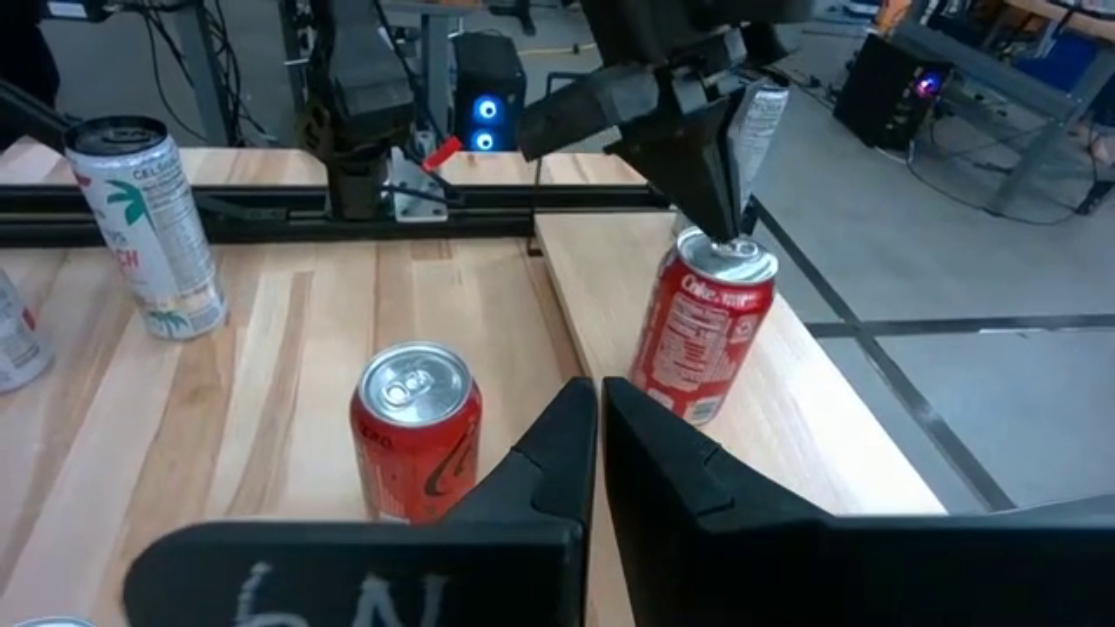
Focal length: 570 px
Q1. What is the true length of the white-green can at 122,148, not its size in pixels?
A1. 16.0 centimetres

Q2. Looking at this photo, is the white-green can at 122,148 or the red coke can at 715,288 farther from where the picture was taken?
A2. The white-green can

